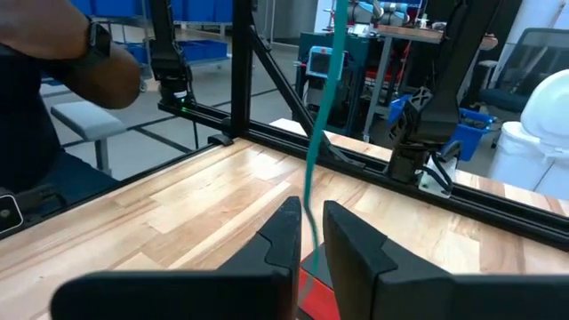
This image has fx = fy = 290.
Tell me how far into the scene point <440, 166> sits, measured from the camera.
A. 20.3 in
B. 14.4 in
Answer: A
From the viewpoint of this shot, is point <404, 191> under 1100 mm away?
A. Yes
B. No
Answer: A
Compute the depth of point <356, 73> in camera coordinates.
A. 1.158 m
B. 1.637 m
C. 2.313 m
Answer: C
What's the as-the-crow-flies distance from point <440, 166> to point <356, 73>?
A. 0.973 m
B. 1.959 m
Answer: B
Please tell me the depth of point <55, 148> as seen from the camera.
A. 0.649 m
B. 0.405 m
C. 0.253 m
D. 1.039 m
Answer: A
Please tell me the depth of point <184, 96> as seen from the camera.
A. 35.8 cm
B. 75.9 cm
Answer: B
